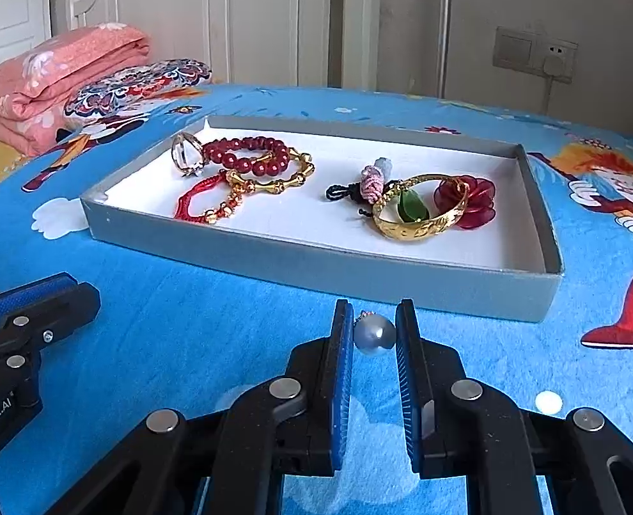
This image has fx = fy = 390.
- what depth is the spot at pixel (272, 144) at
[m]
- 0.339 m
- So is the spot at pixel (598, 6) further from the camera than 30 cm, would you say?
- yes
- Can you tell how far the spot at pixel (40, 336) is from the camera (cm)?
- 13.1 cm
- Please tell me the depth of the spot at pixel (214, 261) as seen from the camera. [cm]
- 22.0 cm
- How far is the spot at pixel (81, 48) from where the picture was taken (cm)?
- 93.4 cm
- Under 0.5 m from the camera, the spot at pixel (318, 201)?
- yes
